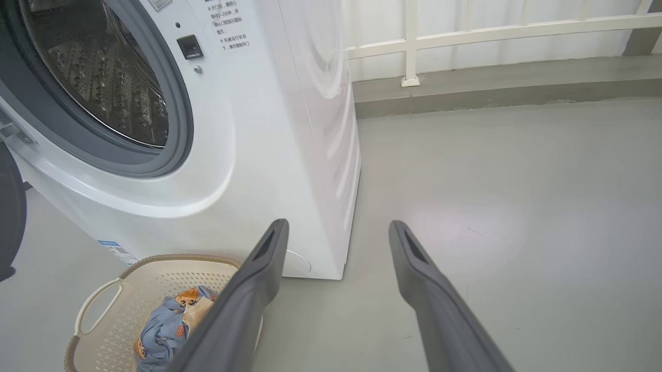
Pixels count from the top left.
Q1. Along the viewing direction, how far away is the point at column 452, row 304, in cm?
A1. 7.0 cm

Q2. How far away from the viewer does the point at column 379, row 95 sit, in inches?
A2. 40.2 in

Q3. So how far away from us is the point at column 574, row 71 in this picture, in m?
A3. 0.887 m

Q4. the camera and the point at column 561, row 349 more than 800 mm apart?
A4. no

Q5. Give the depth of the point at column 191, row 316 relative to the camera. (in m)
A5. 0.425 m

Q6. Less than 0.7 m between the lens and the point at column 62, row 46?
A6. yes

